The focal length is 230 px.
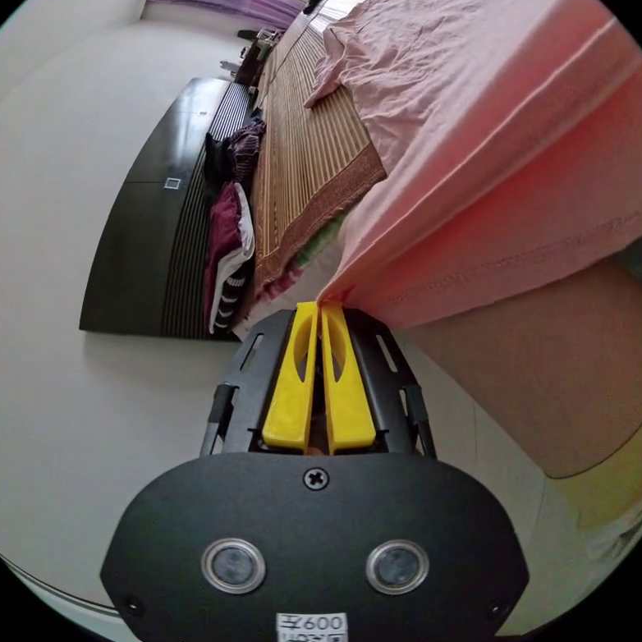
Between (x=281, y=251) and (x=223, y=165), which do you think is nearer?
(x=281, y=251)

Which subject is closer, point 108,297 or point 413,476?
point 413,476

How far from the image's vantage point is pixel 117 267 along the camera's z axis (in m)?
0.958

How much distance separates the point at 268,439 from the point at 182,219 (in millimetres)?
1493

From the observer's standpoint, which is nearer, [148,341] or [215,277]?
[215,277]

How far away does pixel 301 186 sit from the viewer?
0.474 metres

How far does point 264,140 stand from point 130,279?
98.8cm

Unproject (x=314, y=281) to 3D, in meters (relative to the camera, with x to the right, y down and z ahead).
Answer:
(-0.014, -0.090, 0.521)

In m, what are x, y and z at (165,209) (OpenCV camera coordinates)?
(-0.942, -0.658, 1.110)

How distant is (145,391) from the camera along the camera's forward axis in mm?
1036

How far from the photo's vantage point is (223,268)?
69.2cm

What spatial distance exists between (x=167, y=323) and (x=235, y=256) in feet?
2.277

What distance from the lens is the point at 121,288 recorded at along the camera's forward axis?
3.152 ft

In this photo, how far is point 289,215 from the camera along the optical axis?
0.506 metres

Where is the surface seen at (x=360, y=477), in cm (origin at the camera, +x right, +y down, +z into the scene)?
(1.0, 3.8, 4.9)

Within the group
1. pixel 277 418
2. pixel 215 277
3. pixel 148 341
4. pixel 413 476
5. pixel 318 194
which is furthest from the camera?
pixel 148 341

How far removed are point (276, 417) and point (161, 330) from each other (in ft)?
4.132

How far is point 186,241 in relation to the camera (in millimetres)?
1146

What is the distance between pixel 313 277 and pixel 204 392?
106.0cm

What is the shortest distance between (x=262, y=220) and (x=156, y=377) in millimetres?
1049

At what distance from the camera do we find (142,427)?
977 mm

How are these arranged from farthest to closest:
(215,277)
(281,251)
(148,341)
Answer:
(148,341) → (215,277) → (281,251)

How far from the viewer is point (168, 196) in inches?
44.38
